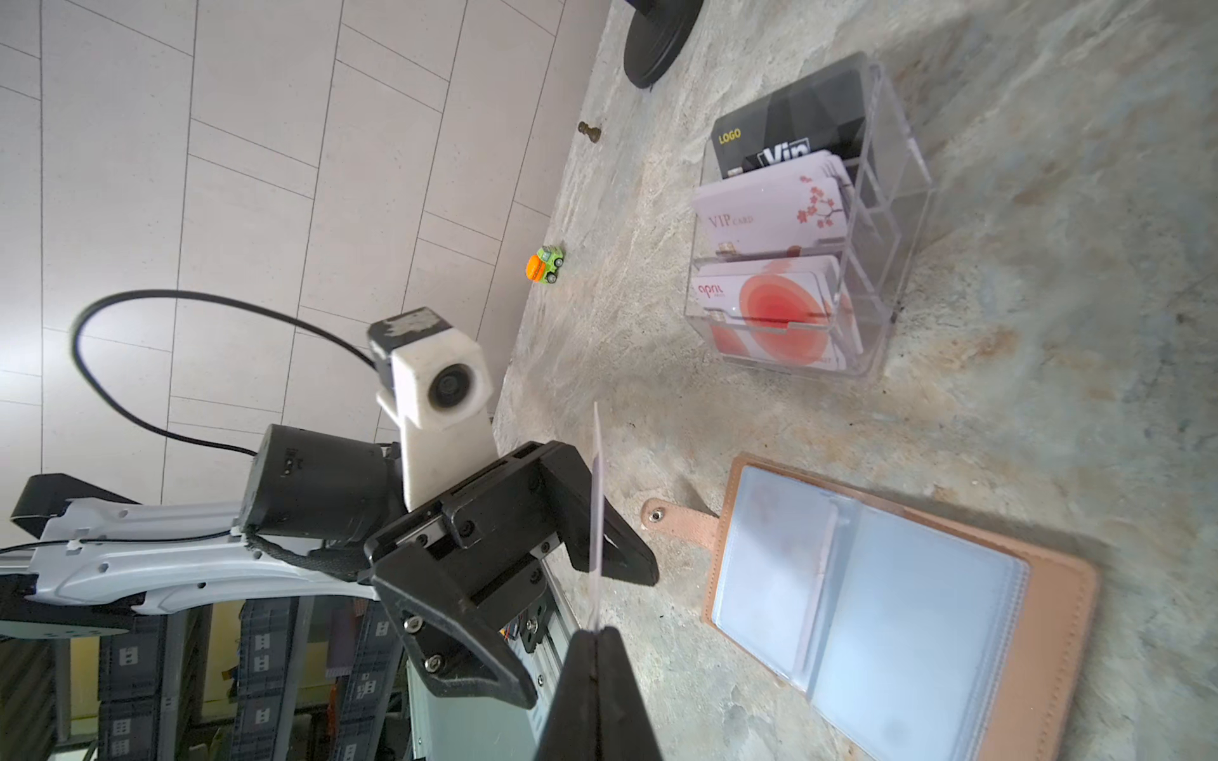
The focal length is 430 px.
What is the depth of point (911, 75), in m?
0.23
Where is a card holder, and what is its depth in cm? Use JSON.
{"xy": [1062, 610], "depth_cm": 15.0}
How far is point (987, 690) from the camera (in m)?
0.16
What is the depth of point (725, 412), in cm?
30.2
